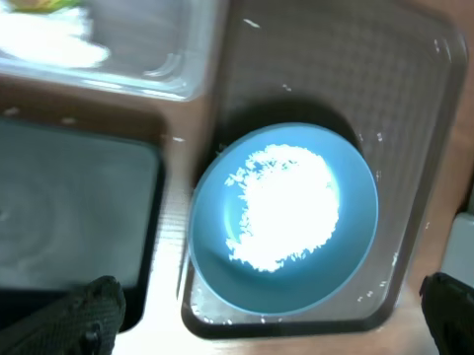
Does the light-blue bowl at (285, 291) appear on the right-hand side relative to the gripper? Yes.
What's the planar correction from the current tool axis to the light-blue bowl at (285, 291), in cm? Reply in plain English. Aligning the claw with the light-blue bowl at (285, 291) in the gripper's own frame takes 1.9 cm right and 21.1 cm down.
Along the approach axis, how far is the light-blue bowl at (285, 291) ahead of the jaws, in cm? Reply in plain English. The approach-axis offset between the TCP and the light-blue bowl at (285, 291) is 20.7 cm.
